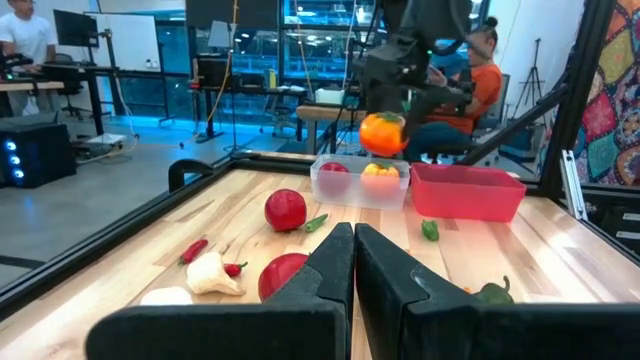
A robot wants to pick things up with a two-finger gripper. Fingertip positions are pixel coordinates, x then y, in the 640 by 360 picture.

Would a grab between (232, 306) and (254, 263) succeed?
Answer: No

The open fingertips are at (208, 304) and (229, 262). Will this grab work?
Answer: Yes

